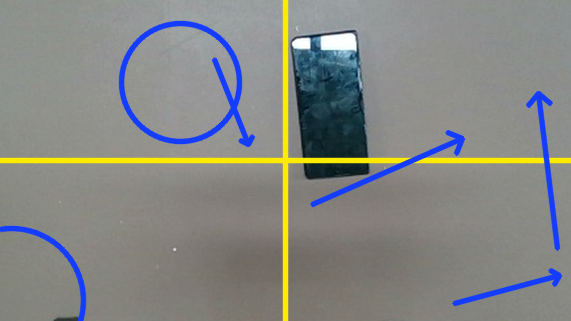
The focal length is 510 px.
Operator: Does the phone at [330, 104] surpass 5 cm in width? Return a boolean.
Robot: True
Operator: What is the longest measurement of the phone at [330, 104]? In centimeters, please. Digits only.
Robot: 15.7
